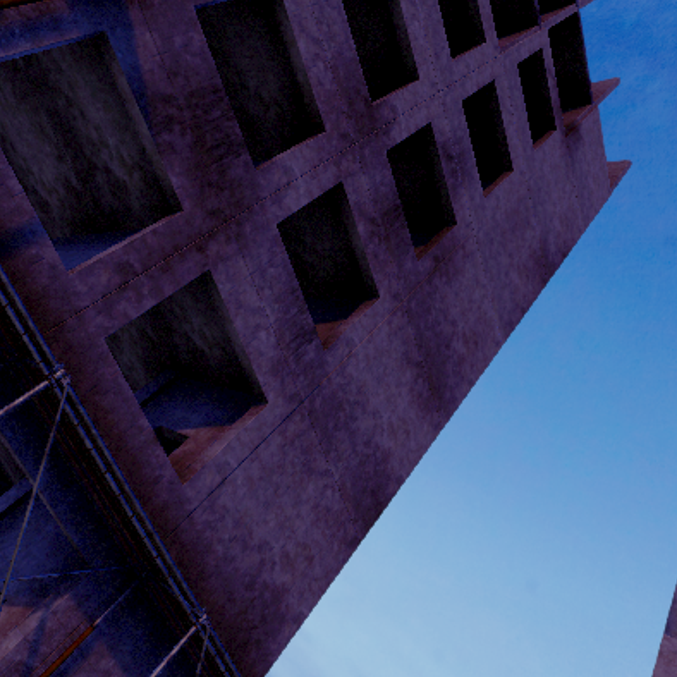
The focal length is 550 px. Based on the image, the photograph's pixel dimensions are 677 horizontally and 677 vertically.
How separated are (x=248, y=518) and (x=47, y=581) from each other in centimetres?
348

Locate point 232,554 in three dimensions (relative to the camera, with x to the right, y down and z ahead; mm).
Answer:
(-1967, 3845, 10227)

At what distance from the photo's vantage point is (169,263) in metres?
8.57

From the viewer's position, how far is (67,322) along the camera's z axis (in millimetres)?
7401

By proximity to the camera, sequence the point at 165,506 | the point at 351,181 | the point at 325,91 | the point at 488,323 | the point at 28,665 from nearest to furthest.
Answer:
the point at 28,665 → the point at 165,506 → the point at 325,91 → the point at 351,181 → the point at 488,323

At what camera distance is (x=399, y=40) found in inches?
521

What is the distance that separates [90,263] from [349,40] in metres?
7.68

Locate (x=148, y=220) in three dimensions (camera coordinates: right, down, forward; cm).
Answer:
(-380, -236, 1039)

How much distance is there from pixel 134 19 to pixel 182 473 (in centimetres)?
742

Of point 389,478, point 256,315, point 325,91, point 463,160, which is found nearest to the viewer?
point 256,315

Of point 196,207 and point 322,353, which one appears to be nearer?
point 196,207

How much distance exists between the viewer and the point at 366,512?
43.5 ft

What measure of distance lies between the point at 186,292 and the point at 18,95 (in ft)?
18.9

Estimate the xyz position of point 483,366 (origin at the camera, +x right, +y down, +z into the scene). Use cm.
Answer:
(419, 74, 1718)

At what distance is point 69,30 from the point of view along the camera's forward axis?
6923 millimetres

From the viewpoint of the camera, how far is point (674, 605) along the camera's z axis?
823 inches

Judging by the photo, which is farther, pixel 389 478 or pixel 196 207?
pixel 389 478

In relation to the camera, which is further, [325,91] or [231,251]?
[325,91]

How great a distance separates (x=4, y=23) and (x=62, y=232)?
24.7 ft

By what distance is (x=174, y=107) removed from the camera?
833 centimetres

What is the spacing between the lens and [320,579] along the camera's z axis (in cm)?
1219

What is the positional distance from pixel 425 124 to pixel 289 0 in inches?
200

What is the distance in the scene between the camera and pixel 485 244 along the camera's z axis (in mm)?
16773
